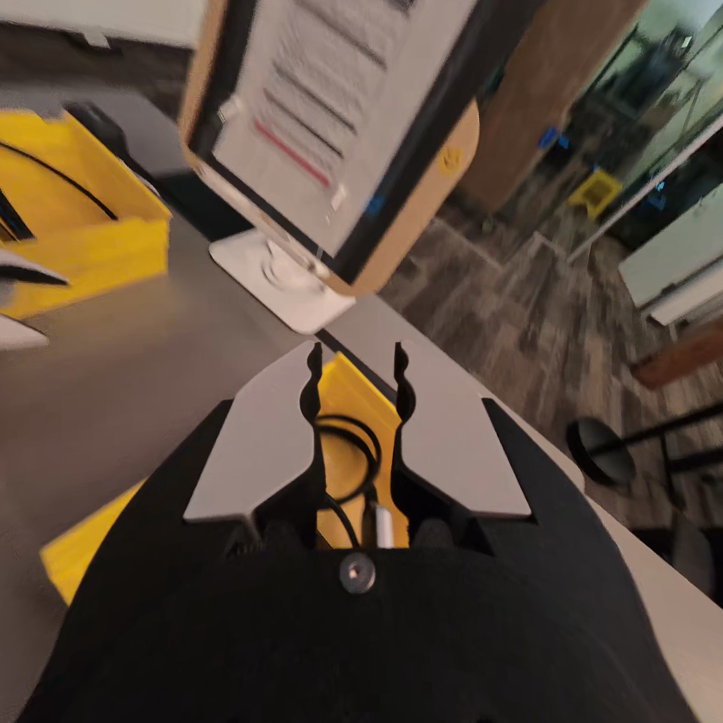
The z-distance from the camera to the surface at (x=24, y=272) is 23.0 centimeters.
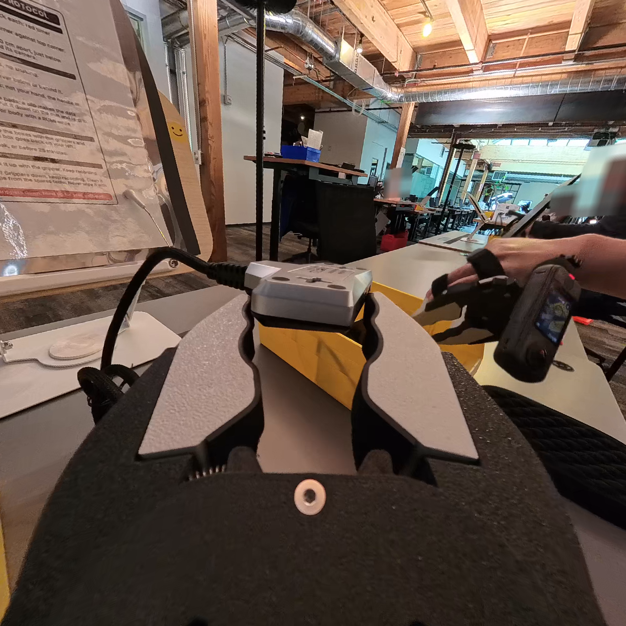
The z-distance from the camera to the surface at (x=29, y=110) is 24.7 centimeters.
